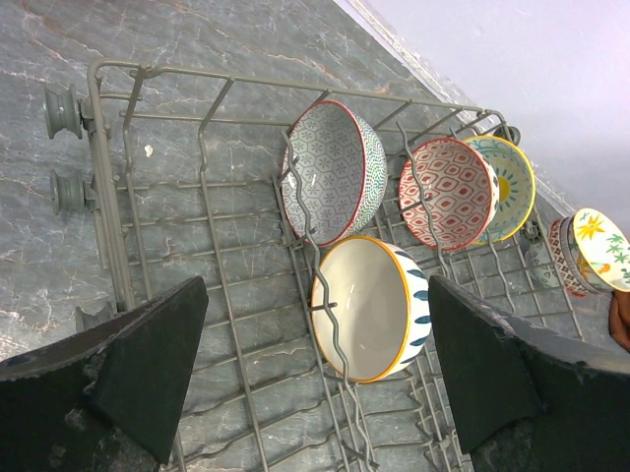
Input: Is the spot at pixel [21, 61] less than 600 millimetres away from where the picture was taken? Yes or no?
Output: Yes
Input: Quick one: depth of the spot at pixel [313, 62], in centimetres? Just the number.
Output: 44.1
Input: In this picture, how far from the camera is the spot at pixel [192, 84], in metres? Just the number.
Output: 0.347
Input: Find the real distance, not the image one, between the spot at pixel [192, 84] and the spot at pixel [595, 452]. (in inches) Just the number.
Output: 14.6
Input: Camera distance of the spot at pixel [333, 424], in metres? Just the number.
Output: 0.335
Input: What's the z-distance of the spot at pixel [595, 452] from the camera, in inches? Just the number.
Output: 2.2
